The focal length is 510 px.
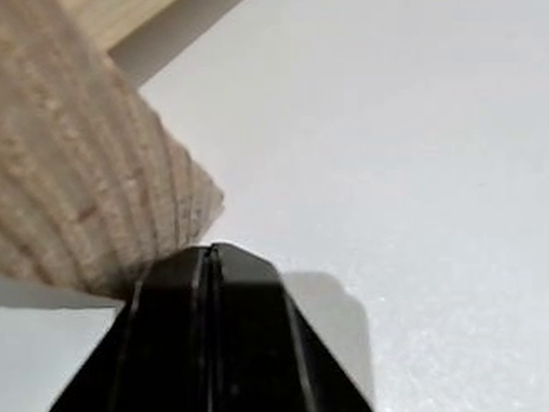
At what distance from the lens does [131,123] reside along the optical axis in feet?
0.236

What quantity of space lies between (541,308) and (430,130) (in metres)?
0.043

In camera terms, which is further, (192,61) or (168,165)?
(192,61)

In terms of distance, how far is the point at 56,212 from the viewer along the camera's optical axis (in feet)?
0.222

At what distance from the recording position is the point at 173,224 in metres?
0.092

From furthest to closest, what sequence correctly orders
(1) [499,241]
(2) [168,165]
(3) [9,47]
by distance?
(1) [499,241] > (2) [168,165] > (3) [9,47]

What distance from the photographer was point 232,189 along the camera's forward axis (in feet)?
0.378

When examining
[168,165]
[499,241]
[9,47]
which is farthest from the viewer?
[499,241]

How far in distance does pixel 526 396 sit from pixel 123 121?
8.5 centimetres

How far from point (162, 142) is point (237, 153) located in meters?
0.041

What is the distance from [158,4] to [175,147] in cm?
4.6

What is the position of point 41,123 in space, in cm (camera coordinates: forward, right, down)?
(6.1, -2.9, -1.0)

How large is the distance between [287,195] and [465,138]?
0.041 m

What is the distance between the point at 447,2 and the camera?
0.450 ft

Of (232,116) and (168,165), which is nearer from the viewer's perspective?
(168,165)

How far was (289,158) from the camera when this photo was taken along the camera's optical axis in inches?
4.65

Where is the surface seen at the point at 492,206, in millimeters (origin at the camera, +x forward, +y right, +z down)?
(112, 44, 0)

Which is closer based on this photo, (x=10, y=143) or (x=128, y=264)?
(x=10, y=143)

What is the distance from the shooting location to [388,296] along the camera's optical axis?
0.105m

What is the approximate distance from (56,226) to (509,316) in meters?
0.085

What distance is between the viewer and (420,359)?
100 mm

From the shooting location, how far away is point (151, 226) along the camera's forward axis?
8.6 centimetres

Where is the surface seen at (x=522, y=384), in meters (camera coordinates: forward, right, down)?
(0.098, 0.045, 0.032)
